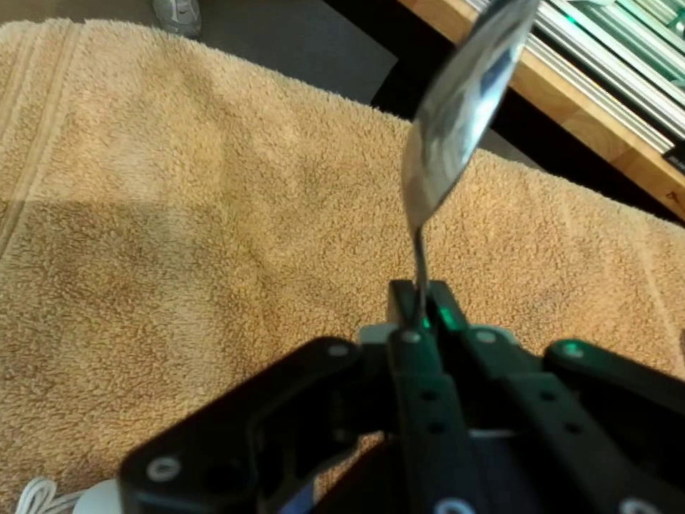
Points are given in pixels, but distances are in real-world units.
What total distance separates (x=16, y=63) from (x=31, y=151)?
2.13 inches

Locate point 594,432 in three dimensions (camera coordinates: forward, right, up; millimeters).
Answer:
(90, 42, -29)

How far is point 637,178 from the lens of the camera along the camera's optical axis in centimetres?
53.0

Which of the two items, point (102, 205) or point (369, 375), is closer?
point (369, 375)

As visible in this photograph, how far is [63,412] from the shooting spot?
0.222 m

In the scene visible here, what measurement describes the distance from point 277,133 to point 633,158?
0.372 m

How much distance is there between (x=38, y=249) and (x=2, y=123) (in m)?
0.072

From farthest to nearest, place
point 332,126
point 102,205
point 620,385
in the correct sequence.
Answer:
point 332,126, point 102,205, point 620,385

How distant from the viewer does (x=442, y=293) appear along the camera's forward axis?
0.158 meters

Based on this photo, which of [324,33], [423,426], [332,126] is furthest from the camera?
[324,33]

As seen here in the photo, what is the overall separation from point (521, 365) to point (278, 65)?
4.340 feet

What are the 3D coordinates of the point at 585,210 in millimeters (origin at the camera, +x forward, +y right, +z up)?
(399, 180, 35)

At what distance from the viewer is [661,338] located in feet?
1.237

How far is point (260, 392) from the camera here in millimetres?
104

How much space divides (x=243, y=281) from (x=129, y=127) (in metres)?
0.106

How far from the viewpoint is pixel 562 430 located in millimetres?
90

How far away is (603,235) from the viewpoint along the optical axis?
1.283ft

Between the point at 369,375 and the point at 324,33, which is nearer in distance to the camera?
the point at 369,375

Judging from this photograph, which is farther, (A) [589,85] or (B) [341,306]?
(A) [589,85]

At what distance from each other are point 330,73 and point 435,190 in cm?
131.7

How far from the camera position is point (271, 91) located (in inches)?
13.05

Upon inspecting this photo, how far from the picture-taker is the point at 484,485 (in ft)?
0.246

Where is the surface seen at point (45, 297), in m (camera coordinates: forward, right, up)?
(0.236, -0.137, -0.019)
